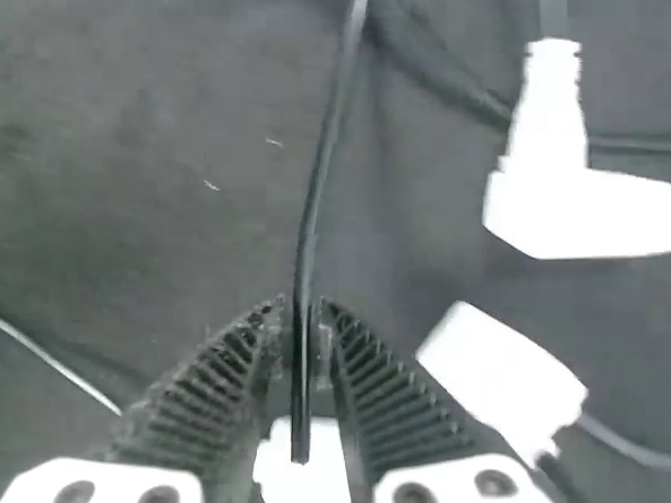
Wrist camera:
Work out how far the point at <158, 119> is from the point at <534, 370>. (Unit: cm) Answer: 15.0 cm.
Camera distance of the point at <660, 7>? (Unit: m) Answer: 0.155 m.
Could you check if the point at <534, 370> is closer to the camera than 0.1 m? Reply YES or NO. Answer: NO.
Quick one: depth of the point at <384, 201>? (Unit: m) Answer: 0.170 m.
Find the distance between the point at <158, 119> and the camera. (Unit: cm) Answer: 15.9 cm.
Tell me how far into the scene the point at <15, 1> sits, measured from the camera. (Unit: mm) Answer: 147 mm.
